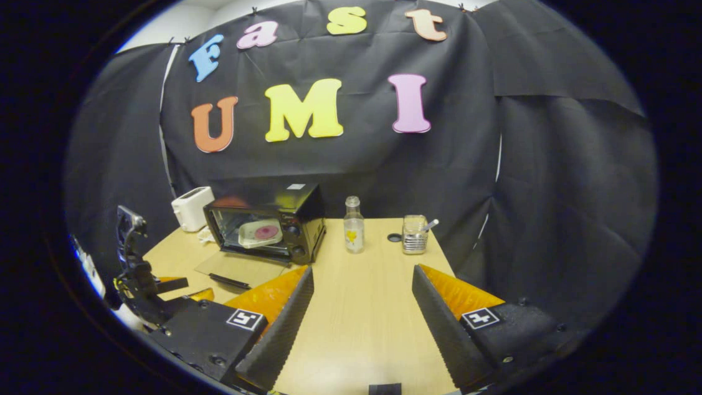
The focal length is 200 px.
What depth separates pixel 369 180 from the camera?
0.859m

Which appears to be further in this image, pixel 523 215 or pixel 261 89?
pixel 261 89

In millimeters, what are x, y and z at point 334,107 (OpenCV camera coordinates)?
(-74, -428, 752)

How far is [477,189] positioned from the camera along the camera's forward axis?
83.7cm

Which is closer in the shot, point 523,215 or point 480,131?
point 523,215

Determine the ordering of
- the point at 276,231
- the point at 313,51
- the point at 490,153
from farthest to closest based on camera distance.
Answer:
1. the point at 490,153
2. the point at 313,51
3. the point at 276,231

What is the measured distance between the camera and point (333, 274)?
49.3cm

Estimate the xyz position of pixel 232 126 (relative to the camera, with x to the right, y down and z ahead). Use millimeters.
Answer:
(-545, -363, 731)

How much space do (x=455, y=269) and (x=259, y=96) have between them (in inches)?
59.74

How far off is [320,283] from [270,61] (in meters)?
1.040

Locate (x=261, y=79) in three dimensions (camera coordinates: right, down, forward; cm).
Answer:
(-42.6, -62.1, 70.1)

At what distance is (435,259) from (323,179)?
0.591 m

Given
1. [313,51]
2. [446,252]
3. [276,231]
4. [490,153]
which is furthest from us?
[446,252]

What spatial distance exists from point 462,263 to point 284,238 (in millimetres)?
1063

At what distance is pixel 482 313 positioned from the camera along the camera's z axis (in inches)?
2.45

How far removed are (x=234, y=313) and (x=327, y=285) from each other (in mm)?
430

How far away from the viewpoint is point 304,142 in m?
0.813

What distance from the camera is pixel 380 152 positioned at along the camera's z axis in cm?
81.1

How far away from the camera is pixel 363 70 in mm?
682

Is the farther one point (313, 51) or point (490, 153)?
point (490, 153)

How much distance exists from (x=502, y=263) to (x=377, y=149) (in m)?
0.889

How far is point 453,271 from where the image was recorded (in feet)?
3.420

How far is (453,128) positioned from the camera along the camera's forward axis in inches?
29.28
